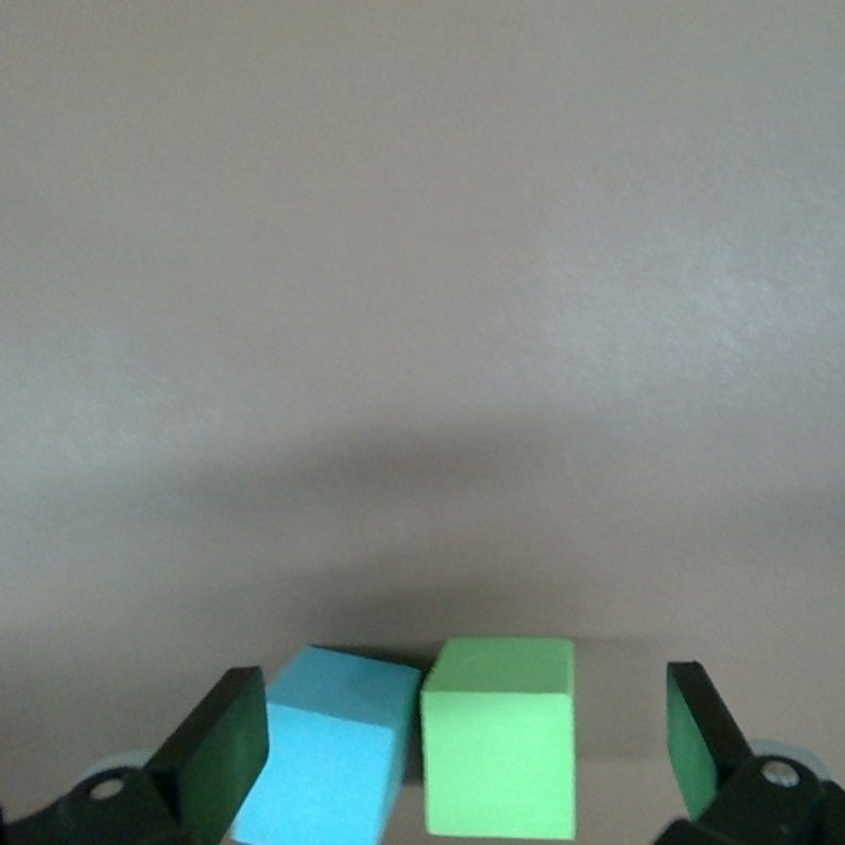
Q: In order to align with the blue block at (338,708), should the arm translate left or right? Answer in a sentence.
A: The blue block at (338,708) is positioned to the gripper's left.
Q: does the gripper's pointing line pass within 3 cm of the green block at (499,694)
Reply YES or NO.
A: NO
Q: camera view, up or down, to get the fingers pointed at the blue block at (338,708)
Answer in a sentence.
A: In the gripper's camera frame, the direction toward the blue block at (338,708) is down.
Q: remaining TCP advance to the green block at (499,694)? Roughly is fine. Answer in a sentence.
A: Counting only the direction the gripper points, the green block at (499,694) is ahead of the jaw tips by 10 cm.
